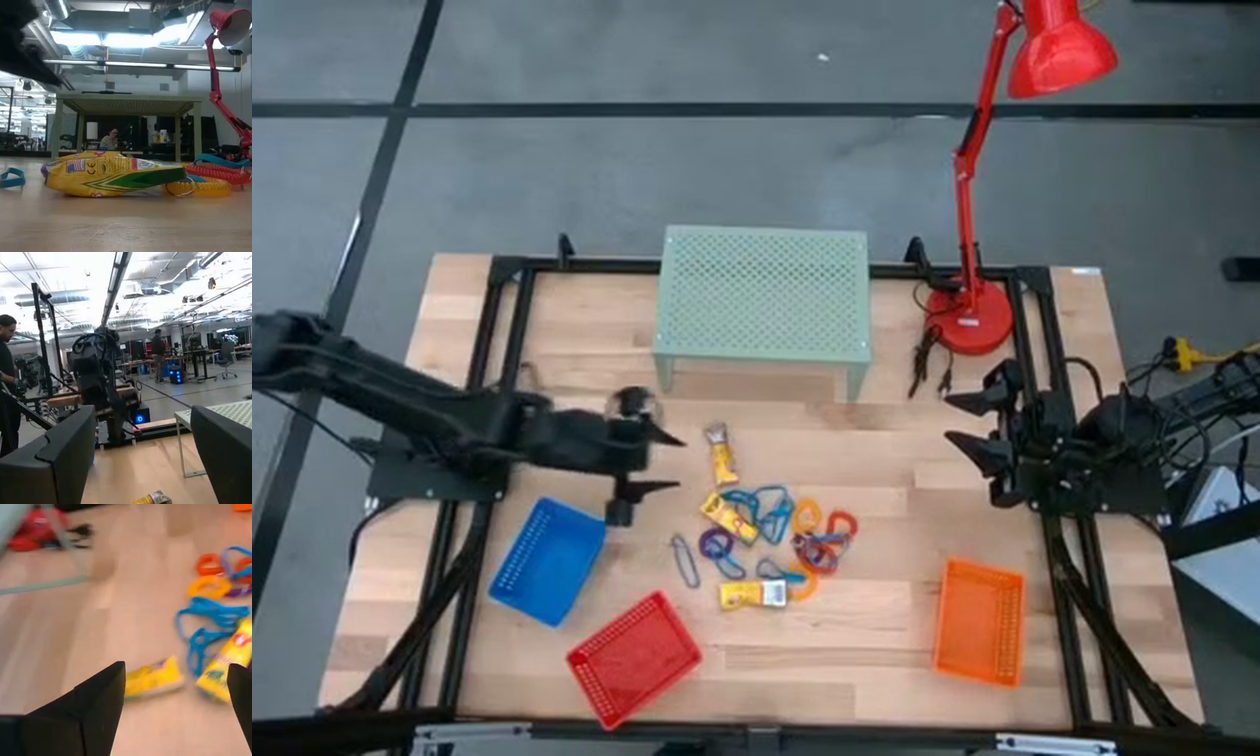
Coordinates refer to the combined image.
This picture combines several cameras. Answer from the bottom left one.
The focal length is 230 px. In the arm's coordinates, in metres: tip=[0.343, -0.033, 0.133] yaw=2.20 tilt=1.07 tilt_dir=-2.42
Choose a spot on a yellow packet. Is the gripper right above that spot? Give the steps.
Yellow packet: pixel (151, 677)
Spot straight below the gripper: (190, 741)
Gap right in the picture ≈ -0.031 m
Gap up in the picture ≈ 0.059 m
Picture right, in the arm's axes = (cos(yaw), sin(yaw)) = (cos(2.20), sin(2.20)) = (-0.589, 0.808)
Picture up, in the arm's axes = (-sin(yaw), cos(yaw)) = (-0.808, -0.589)
Move = gap right * picture right + gap up * picture up = -0.031 * (-0.589, 0.808) + 0.059 * (-0.808, -0.589) = (-0.029, -0.060) m
Target = tip + move = (0.343, -0.033) + (-0.029, -0.060) = (0.314, -0.093) m
Length of the move = sqrt((-0.029)^2 + (-0.060)^2) = 0.067 m
Lined up (within 0.02 m)? 0.067 >= 0.02, so no
